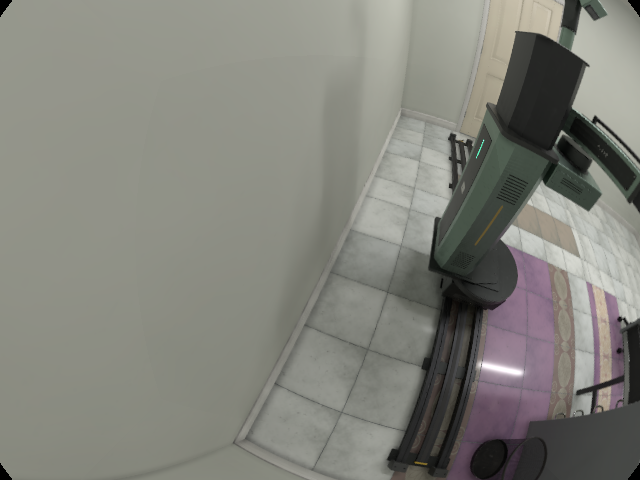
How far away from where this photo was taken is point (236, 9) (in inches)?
7.09

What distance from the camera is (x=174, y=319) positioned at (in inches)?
11.21

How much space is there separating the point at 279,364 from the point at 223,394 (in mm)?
398

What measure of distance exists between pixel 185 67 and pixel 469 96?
109.61 inches

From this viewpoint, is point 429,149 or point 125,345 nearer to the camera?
point 125,345

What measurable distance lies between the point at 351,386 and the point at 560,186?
1071 mm

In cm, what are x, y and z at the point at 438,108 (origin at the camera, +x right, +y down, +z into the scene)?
(134.5, -149.3, 214.5)

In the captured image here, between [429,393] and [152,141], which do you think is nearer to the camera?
[152,141]

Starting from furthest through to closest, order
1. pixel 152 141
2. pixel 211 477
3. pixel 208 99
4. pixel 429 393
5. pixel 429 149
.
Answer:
pixel 429 149
pixel 429 393
pixel 211 477
pixel 208 99
pixel 152 141

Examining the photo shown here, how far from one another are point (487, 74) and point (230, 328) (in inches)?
115.48

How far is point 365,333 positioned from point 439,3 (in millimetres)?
2876

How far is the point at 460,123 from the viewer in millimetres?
2134

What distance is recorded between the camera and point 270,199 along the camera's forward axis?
0.453m

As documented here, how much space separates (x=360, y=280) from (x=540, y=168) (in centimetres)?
94.7

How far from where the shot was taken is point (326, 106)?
54.1cm

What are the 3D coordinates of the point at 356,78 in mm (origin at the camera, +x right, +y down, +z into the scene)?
(126, -556, 671)

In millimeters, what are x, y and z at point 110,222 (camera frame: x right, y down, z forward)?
(-202, -17, 163)

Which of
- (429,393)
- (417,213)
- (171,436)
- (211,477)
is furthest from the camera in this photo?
(417,213)

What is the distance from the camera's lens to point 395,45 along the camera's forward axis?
1.108 m

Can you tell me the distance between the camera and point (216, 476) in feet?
1.151

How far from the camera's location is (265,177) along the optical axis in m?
0.410

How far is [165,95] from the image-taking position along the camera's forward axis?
17.0 centimetres

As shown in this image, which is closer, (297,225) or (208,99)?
(208,99)
